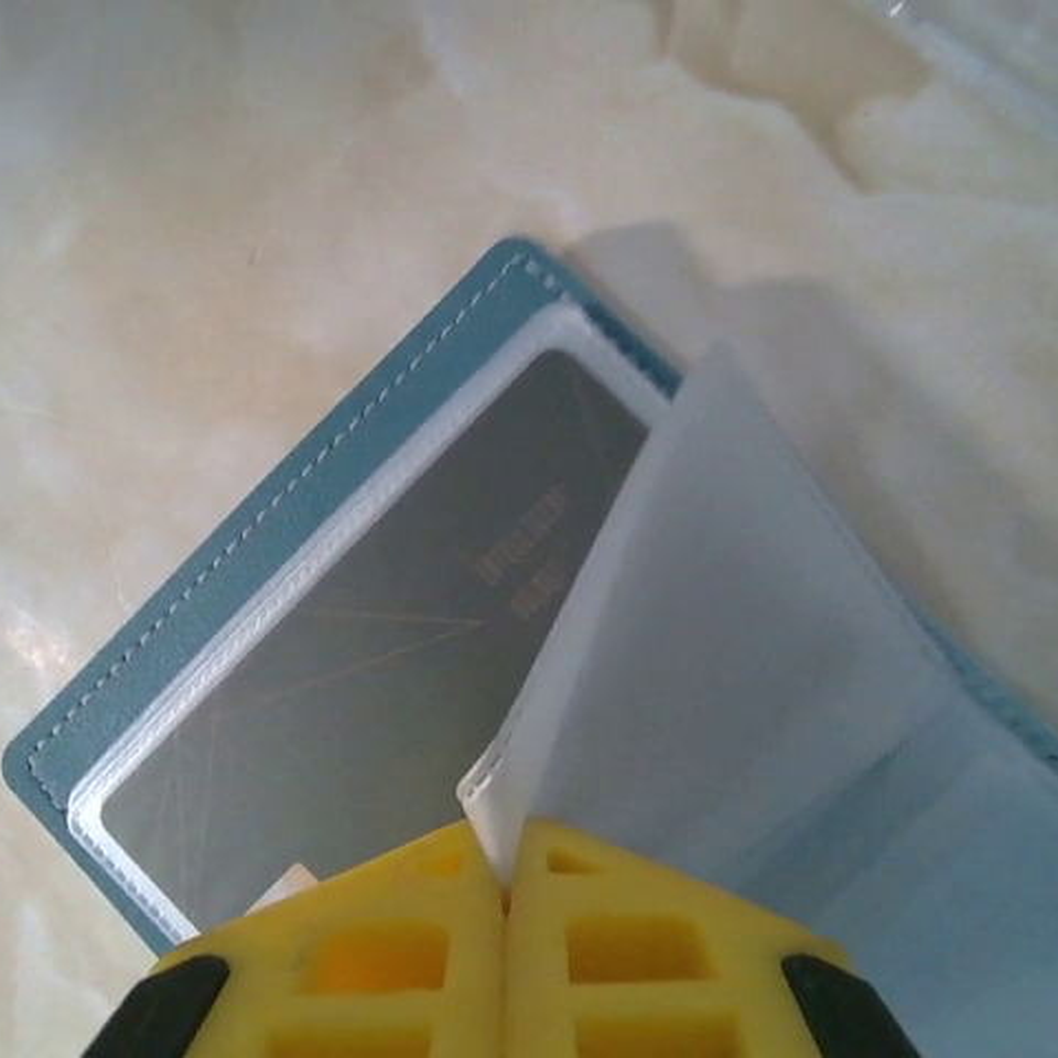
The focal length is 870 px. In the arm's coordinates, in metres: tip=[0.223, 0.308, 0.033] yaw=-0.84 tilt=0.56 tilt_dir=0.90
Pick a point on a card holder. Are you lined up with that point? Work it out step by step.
Card holder: at (265, 541)
Going straight down, the gripper lands at: (517, 817)
Offset right in the picture ≈ -0.035 m
Offset up in the picture ≈ 0.038 m
Picture right, in the arm's axes = (cos(yaw), sin(yaw)) = (cos(-0.84), sin(-0.84)) = (0.667, -0.745)
Picture up, in the arm's axes = (-sin(yaw), cos(yaw)) = (0.745, 0.667)
Move = offset right × picture right + offset up × picture up = -0.035 × (0.667, -0.745) + 0.038 × (0.745, 0.667) = (0.005, 0.051) m
Target = tip + move = (0.223, 0.308) + (0.005, 0.051) = (0.228, 0.359) m
Length of the move = √(0.005² + 0.051²) = 0.051 m
Lined up (within 0.02 m)? 0.051 ≥ 0.02, so no
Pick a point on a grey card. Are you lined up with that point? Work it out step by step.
Grey card: at (364, 662)
Going straight down, the gripper lands at: (517, 817)
Offset right in the picture ≈ -0.020 m
Offset up in the picture ≈ 0.022 m
Picture right, in the arm's axes = (cos(yaw), sin(yaw)) = (cos(-0.84), sin(-0.84)) = (0.667, -0.745)
Picture up, in the arm's axes = (-sin(yaw), cos(yaw)) = (0.745, 0.667)
Move = offset right × picture right + offset up × picture up = -0.020 × (0.667, -0.745) + 0.022 × (0.745, 0.667) = (0.003, 0.030) m
Target = tip + move = (0.223, 0.308) + (0.003, 0.030) = (0.226, 0.338) m
Length of the move = √(0.003² + 0.030²) = 0.030 m
Lined up (within 0.02 m)? 0.030 ≥ 0.02, so no
